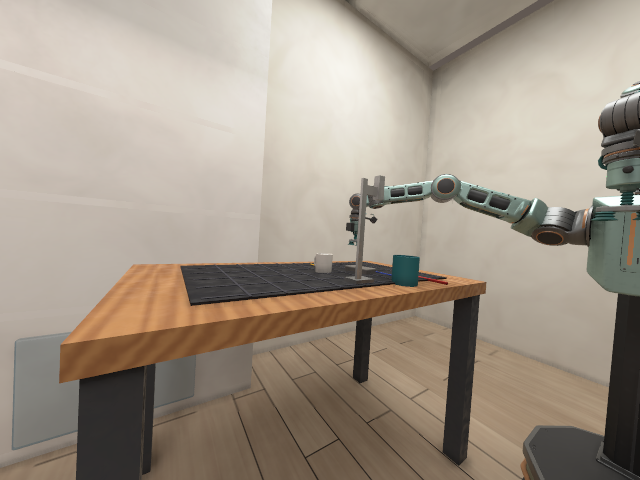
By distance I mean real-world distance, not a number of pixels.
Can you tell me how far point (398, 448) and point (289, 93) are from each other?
7.464 ft

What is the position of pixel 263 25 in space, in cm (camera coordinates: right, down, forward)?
(-31.8, -120.8, 128.6)

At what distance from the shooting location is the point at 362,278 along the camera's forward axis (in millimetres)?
767

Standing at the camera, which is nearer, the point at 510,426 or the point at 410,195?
the point at 410,195

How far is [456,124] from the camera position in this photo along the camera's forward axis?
2.51 meters

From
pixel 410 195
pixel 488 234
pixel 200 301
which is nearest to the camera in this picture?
pixel 200 301

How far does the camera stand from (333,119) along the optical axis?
2.00 metres

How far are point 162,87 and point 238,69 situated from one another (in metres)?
0.40

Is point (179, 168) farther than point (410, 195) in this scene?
Yes

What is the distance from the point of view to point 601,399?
1.46m

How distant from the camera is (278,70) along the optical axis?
67.21 inches

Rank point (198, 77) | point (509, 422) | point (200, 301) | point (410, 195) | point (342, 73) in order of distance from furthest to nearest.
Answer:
point (342, 73) → point (509, 422) → point (198, 77) → point (410, 195) → point (200, 301)

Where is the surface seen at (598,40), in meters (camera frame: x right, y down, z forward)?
(2.059, -1.475, 1.689)

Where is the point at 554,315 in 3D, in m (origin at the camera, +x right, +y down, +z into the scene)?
(1.874, 0.603, 1.825)

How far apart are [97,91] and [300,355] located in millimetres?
1868

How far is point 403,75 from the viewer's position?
247.6 cm

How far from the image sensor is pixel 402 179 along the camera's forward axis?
2.56 meters

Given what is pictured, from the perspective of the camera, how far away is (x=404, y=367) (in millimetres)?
1681

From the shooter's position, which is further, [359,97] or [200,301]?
[359,97]

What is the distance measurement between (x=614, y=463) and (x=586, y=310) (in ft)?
4.69

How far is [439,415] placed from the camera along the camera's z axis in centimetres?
123.7

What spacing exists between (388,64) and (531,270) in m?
2.37

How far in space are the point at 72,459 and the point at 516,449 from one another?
1.89 metres
